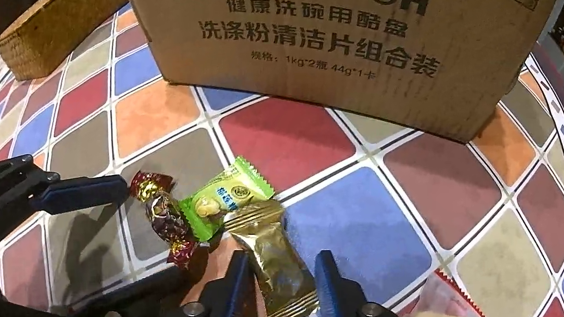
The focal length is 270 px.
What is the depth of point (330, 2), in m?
0.101
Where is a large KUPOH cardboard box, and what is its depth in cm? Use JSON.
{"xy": [403, 2], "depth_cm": 8.8}
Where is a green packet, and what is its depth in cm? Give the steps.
Location: (239, 185)
Edges: (190, 226), (259, 173)
Apparent size = sqrt((259 - 190)**2 + (226 - 173)**2) = 87 px
True size ~ 4.4 cm
Distance = focal length * true size / apparent size = 270 * 4.4 / 87 = 13.7 cm
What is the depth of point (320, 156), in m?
0.154
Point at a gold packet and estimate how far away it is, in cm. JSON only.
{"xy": [286, 282], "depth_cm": 11.3}
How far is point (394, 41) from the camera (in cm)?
10.8
